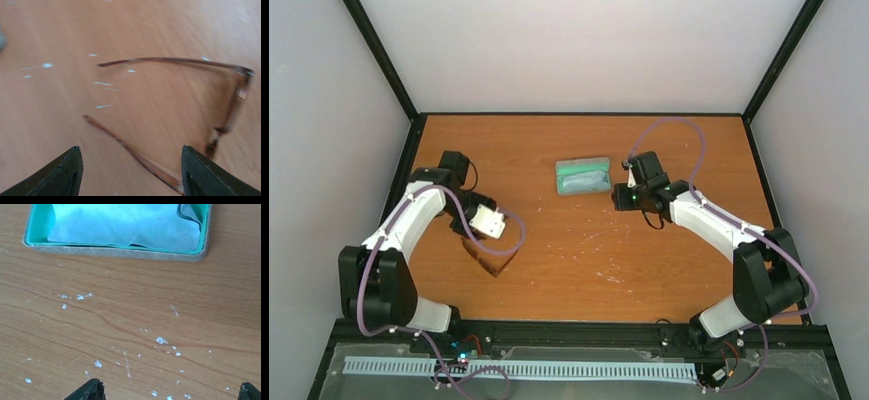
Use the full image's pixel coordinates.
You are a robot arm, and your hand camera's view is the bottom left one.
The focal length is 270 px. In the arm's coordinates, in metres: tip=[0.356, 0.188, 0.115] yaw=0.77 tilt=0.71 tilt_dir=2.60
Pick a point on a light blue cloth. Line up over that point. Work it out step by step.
Light blue cloth: pixel (120, 207)
Going straight down, the gripper lands at: (202, 372)
Error right in the picture ≈ -0.062 m
Error up in the picture ≈ 0.133 m
Picture right, in the arm's axes = (cos(yaw), sin(yaw)) = (cos(0.77), sin(0.77)) = (0.718, 0.696)
Picture up, in the arm's axes = (-sin(yaw), cos(yaw)) = (-0.696, 0.718)
Move = error right · picture right + error up · picture up = -0.062 · (0.718, 0.696) + 0.133 · (-0.696, 0.718) = (-0.137, 0.052) m
Target = tip + move = (0.356, 0.188) + (-0.137, 0.052) = (0.219, 0.240) m
Length of the move = √((-0.137)² + 0.052²) = 0.147 m
Lined up to begin with (within 0.02 m)? 0.147 ≥ 0.02, so no
